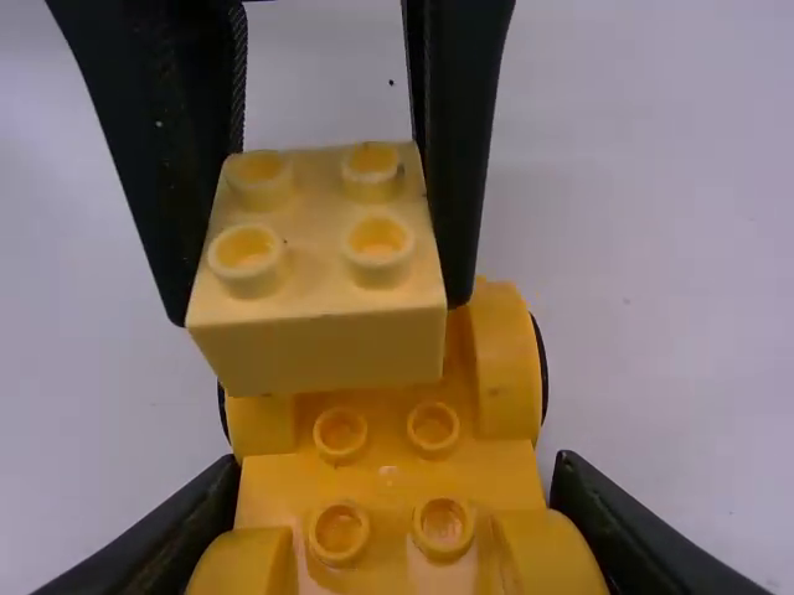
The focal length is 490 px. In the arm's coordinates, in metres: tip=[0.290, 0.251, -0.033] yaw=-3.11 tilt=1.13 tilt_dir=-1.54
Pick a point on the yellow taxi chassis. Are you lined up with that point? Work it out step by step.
Yellow taxi chassis: pixel (386, 476)
Spot straight below the gripper: (402, 481)
Gap right in the picture ≈ -0.002 m
Gap up in the picture ≈ -0.004 m
Picture right, in the arm's axes = (cos(yaw), sin(yaw)) = (cos(-3.11), sin(-3.11)) = (-1.000, -0.032)
Picture up, in the arm's axes = (-sin(yaw), cos(yaw)) = (0.032, -1.000)
Move = gap right * picture right + gap up * picture up = -0.002 * (-1.000, -0.032) + (-0.004) * (0.032, -1.000) = (0.002, 0.004) m
Goal = tip + move = (0.290, 0.251) + (0.002, 0.004) = (0.292, 0.255) m
Length of the move = sqrt(0.002^2 + 0.004^2) = 0.004 m
Lined up (within 0.02 m)? 0.004 < 0.02, so yes
